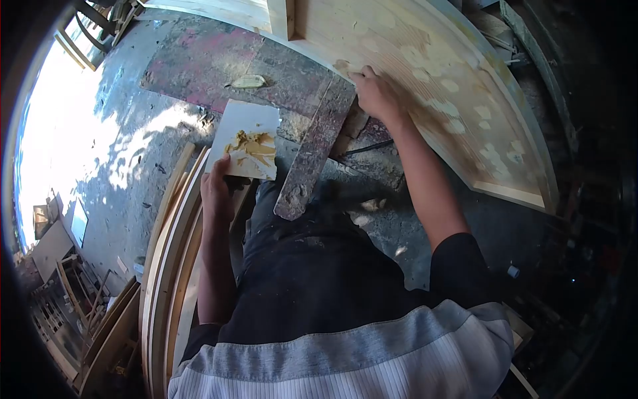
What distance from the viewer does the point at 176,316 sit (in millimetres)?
759

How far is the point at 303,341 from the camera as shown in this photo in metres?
0.162

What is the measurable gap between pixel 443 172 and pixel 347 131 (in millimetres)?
342

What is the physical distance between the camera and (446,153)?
590mm

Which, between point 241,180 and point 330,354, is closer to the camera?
point 330,354

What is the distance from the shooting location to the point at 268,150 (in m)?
0.376

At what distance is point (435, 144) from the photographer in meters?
0.583

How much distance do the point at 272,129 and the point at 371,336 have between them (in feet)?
1.273

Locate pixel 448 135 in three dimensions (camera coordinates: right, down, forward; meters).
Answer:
(0.380, -0.189, 0.505)

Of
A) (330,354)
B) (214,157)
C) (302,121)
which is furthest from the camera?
(302,121)

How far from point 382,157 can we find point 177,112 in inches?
51.37

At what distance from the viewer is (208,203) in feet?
1.013

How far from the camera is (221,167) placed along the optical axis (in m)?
0.319

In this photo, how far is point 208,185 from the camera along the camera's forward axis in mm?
305

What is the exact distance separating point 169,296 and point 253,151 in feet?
3.465

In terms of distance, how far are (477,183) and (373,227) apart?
1.035 metres

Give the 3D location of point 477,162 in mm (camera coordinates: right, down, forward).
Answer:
(487, -112, 497)

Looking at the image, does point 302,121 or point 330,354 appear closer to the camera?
point 330,354

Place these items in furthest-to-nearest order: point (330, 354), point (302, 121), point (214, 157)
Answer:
point (302, 121), point (214, 157), point (330, 354)

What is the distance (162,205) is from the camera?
1.000 metres

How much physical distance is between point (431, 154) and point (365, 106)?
167 millimetres

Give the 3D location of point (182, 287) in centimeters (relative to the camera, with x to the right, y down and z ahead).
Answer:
(-74.1, 47.2, 82.6)
